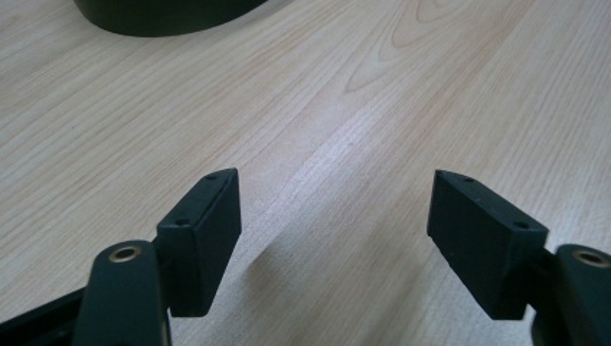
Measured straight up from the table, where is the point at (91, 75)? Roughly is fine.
about 0 inches
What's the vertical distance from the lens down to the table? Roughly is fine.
about 4 inches
